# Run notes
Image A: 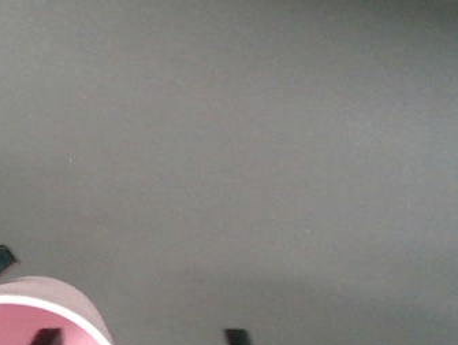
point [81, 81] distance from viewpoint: 409 mm
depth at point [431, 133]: 435 mm
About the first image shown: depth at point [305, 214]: 437 mm
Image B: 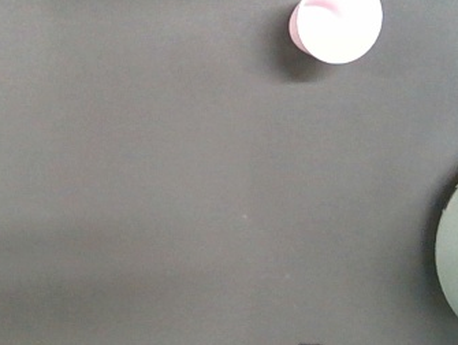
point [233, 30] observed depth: 555 mm
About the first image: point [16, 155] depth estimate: 414 mm
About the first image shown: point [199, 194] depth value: 429 mm
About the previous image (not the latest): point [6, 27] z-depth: 399 mm
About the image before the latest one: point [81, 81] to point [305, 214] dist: 209 mm
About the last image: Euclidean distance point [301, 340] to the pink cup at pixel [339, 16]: 359 mm
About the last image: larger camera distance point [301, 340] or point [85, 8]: point [301, 340]
